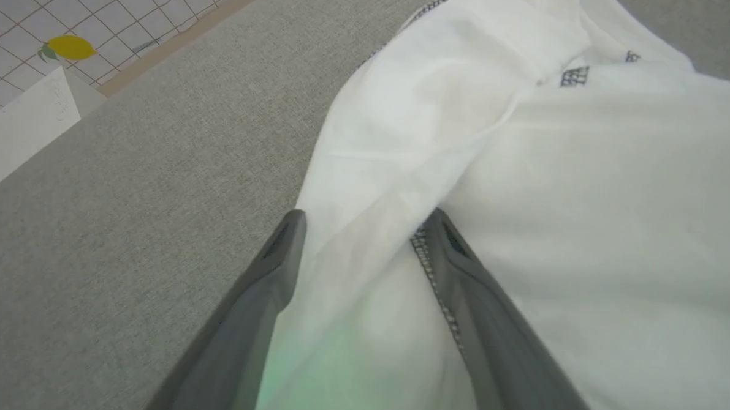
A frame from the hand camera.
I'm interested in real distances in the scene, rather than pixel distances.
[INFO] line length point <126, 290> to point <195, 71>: 14.0 cm.
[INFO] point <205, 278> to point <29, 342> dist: 10.3 cm.
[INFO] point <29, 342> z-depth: 14.0 cm.
